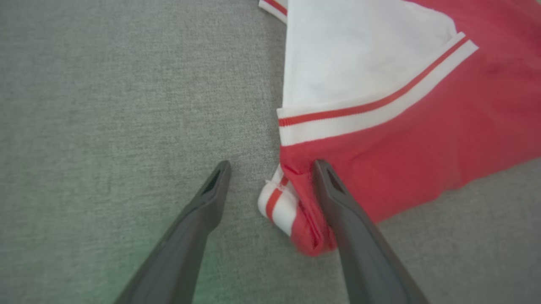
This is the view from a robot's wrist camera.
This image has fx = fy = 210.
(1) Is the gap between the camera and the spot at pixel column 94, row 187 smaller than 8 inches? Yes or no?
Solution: Yes
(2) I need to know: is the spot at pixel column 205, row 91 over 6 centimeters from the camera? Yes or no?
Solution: Yes
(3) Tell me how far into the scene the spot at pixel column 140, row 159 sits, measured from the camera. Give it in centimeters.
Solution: 10.1 centimeters
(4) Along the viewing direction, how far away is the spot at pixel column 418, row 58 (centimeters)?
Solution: 14.1 centimeters
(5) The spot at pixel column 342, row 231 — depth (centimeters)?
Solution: 7.4 centimeters
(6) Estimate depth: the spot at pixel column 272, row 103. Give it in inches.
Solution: 4.8 inches
